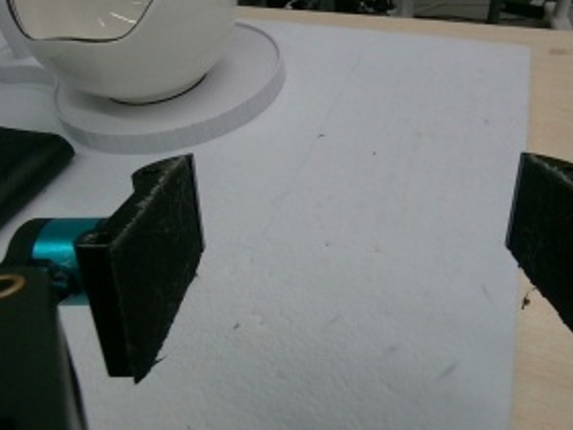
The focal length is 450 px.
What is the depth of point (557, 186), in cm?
9.0
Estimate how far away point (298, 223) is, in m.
0.230
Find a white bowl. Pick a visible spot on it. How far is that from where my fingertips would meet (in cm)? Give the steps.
Where the fingertips would meet: at (354, 231), depth ≈ 11.2 cm
White bowl: at (131, 47), depth ≈ 24.5 cm
Forward = object depth - fingertip depth = 24.5 - 11.2 = 13.3 cm
Right of the fingertips ≈ -11.3 cm
Down from the fingertips ≈ -9.4 cm
Distance = √(forward² + right² + down²) = √(13.3² + (-11.3)² + (-9.4)²) = 19.8 cm
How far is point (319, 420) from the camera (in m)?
0.161
